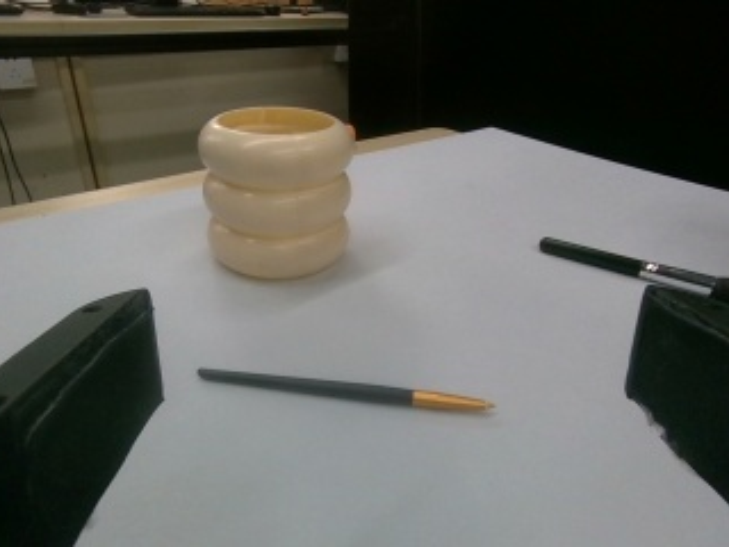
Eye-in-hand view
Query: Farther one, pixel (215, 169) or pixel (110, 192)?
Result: It would be pixel (110, 192).
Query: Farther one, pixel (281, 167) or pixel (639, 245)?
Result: It would be pixel (639, 245).
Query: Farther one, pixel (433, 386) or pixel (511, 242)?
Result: It would be pixel (511, 242).
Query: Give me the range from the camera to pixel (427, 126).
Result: It's roughly 61.7 inches from the lens.
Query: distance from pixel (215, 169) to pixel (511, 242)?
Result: Roughly 9.5 inches.
